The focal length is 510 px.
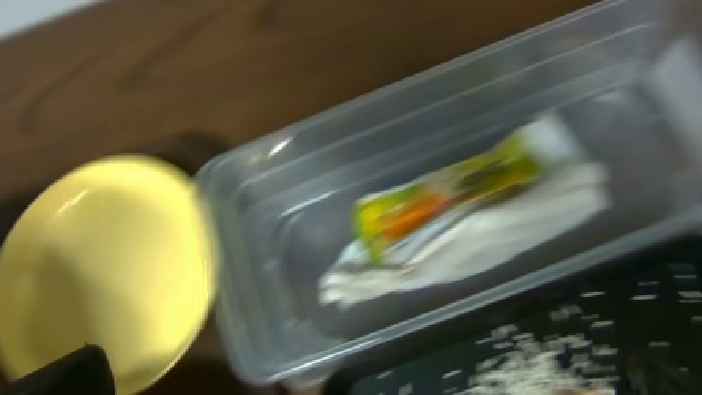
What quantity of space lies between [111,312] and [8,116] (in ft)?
0.75

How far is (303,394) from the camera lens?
0.35m

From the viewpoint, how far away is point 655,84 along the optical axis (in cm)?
34.9

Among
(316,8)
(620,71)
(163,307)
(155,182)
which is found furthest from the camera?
(316,8)

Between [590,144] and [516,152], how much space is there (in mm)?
61

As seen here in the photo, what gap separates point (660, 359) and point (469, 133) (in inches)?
7.61

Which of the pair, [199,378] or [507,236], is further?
[199,378]

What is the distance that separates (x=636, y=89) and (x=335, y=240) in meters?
0.24

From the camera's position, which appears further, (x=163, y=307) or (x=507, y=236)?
(x=163, y=307)

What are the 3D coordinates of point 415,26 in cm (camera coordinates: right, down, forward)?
(5.5, -14.4, 43.3)

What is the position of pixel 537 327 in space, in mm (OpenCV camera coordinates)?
(123, 86, 336)

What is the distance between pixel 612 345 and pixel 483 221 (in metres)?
0.11

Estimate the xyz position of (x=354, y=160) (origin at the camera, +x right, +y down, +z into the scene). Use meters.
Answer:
(0.002, -0.026, 0.363)

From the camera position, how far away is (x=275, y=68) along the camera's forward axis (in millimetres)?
444

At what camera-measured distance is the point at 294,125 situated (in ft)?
0.99

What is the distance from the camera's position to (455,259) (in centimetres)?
34.1

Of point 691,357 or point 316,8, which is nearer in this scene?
point 691,357

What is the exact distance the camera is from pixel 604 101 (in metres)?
0.38

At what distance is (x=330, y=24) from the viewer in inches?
17.67

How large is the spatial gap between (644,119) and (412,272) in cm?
20.2

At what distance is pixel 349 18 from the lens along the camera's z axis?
0.45 m

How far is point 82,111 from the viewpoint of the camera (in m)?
0.47

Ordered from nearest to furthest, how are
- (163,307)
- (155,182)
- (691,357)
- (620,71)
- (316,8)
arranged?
(691,357)
(620,71)
(163,307)
(155,182)
(316,8)
